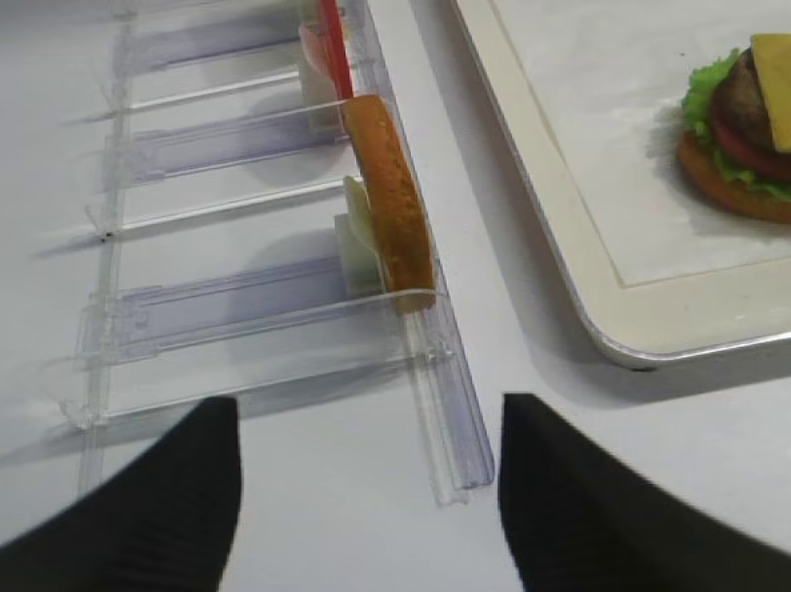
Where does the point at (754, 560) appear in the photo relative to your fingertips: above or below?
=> below
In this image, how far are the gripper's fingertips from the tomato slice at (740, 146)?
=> 0.286 m
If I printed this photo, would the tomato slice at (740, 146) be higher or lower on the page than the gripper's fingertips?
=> higher
